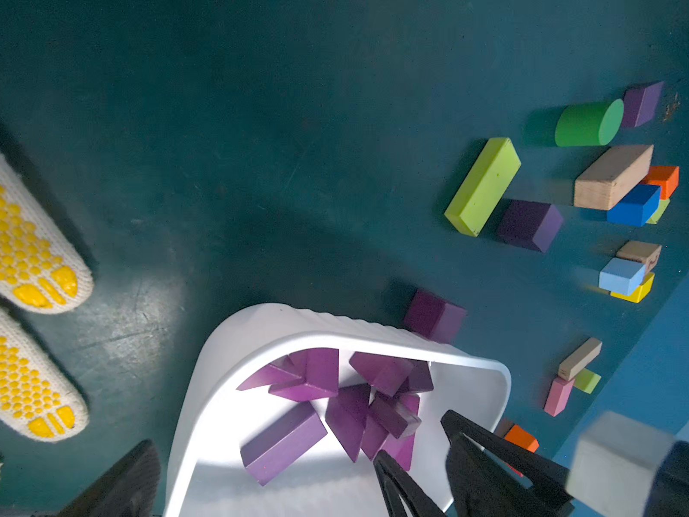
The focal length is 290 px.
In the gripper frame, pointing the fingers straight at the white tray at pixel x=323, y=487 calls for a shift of 2 cm right and 18 cm down.
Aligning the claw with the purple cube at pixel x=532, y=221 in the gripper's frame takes 18 cm right and 2 cm up.
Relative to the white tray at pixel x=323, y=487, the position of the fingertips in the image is higher.
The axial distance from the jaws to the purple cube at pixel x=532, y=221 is 16 cm.
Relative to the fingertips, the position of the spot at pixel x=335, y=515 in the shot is lower.
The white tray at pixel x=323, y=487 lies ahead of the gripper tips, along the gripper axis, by 9 cm.
